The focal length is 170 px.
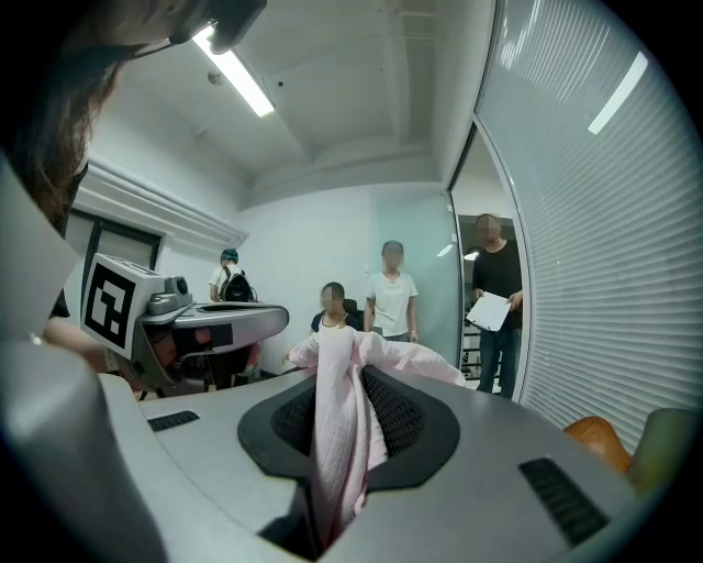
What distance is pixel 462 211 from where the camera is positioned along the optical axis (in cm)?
152.7

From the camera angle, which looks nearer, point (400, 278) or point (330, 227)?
point (400, 278)

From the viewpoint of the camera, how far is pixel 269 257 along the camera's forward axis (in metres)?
2.114

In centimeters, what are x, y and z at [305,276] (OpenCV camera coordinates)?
(-55.3, -4.0, 192.2)

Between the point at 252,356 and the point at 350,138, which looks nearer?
the point at 252,356

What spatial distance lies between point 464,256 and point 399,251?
78.6cm

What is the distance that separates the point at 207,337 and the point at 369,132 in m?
2.975

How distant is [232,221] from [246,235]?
564 millimetres

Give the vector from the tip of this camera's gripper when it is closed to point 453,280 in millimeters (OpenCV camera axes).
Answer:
(1002, -43, 1387)

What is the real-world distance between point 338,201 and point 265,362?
2315 mm

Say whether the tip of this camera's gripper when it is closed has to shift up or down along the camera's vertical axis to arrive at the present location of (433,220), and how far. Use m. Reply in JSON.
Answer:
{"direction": "up", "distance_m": 0.685}

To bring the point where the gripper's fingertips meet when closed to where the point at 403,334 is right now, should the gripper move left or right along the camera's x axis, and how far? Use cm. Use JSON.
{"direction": "right", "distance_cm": 43.0}

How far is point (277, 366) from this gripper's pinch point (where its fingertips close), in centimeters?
230.1

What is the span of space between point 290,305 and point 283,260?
588mm

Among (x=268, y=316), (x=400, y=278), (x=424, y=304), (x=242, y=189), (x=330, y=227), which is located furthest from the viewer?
(x=242, y=189)

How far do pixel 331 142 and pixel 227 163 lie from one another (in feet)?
6.044

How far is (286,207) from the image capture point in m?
2.156

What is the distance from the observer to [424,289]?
1557mm

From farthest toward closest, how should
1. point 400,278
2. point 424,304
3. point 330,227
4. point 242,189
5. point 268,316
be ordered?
point 242,189
point 330,227
point 424,304
point 400,278
point 268,316

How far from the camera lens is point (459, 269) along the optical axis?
4.847 feet

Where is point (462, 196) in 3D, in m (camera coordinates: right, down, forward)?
(1.238, -0.938, 1.541)

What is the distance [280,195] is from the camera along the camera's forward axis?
2.234 m

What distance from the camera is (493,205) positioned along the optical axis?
1.442 meters

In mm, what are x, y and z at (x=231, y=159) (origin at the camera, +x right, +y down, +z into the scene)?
(-2139, -2116, 2151)

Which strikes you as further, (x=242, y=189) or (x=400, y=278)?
(x=242, y=189)

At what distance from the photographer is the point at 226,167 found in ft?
7.024

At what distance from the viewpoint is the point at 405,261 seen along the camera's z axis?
1636 millimetres
